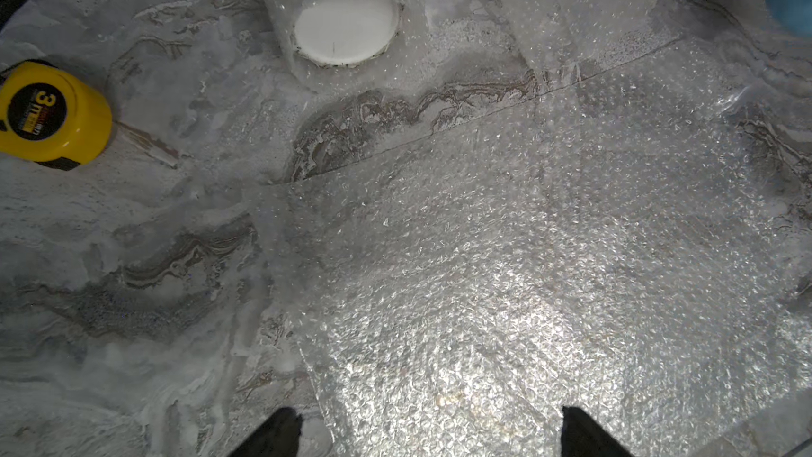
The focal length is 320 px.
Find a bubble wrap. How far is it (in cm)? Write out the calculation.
Pixel: (536, 261)
Endpoints: (319, 399), (767, 230)
Apparent size = sqrt((767 - 319)^2 + (399 - 230)^2) = 479 px
Real size: about 40.4 cm
Depth = focal length * real size / apparent size = 320 * 40.4 / 479 = 27.0 cm
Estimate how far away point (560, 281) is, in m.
0.258
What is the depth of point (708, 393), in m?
0.268
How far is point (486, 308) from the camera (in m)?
0.249
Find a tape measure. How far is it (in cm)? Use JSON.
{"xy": [72, 125], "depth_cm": 19.7}
